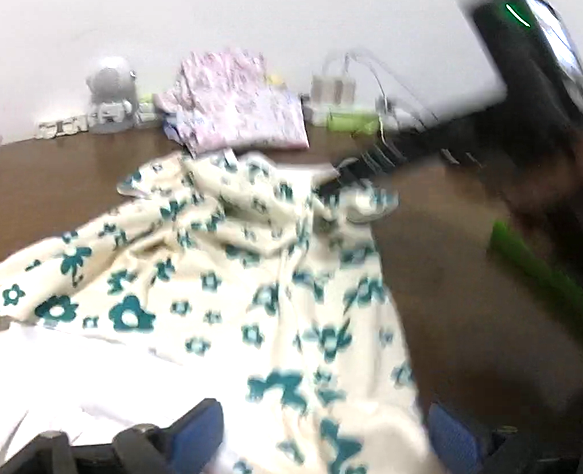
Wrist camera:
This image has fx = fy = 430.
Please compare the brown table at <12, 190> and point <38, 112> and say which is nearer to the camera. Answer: the brown table at <12, 190>
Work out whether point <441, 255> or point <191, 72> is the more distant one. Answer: point <191, 72>
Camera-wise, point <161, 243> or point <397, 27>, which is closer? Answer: point <161, 243>
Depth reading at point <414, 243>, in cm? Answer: approx. 35.7 centimetres
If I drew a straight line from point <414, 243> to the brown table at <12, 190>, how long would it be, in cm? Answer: approx. 45.9 centimetres
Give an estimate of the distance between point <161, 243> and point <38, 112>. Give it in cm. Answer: approx. 60.1 centimetres
